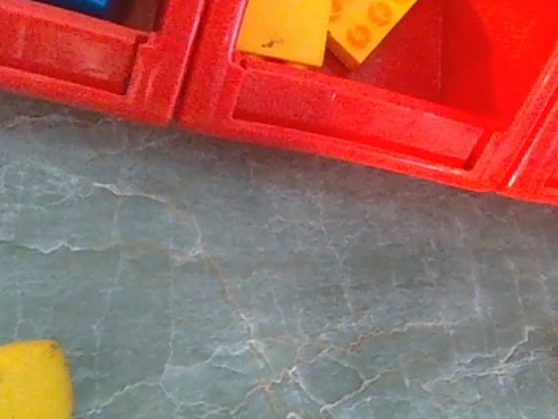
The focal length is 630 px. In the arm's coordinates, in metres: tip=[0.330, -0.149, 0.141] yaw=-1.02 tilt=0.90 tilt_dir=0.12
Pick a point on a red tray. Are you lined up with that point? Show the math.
Red tray: pixel (481, 78)
Where the gripper would land if lowered straight down: (191, 367)
Offset right in the picture ≈ 0.096 m
Offset up in the picture ≈ 0.105 m
Picture right, in the arm's axes = (cos(yaw), sin(yaw)) = (cos(-1.02), sin(-1.02)) = (0.523, -0.852)
Picture up, in the arm's axes = (-sin(yaw), cos(yaw)) = (0.852, 0.523)
Move = offset right × picture right + offset up × picture up = 0.096 × (0.523, -0.852) + 0.105 × (0.852, 0.523) = (0.140, -0.027) m
Target = tip + move = (0.330, -0.149) + (0.140, -0.027) = (0.470, -0.176) m
Distance to move = √(0.140² + (-0.027)²) = 0.143 m
Lined up (within 0.02 m)? 0.143 ≥ 0.02, so no
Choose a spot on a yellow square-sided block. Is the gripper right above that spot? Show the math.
Yellow square-sided block: pixel (371, 3)
Where the gripper would land if lowered straight down: (191, 367)
Offset right in the picture ≈ 0.058 m
Offset up in the picture ≈ 0.140 m
Picture right, in the arm's axes = (cos(yaw), sin(yaw)) = (cos(-1.02), sin(-1.02)) = (0.523, -0.852)
Picture up, in the arm's axes = (-sin(yaw), cos(yaw)) = (0.852, 0.523)
Move = offset right × picture right + offset up × picture up = 0.058 × (0.523, -0.852) + 0.140 × (0.852, 0.523) = (0.150, 0.024) m
Target = tip + move = (0.330, -0.149) + (0.150, 0.024) = (0.480, -0.125) m
Distance to move = √(0.150² + 0.024²) = 0.152 m
Lined up (within 0.02 m)? 0.152 ≥ 0.02, so no
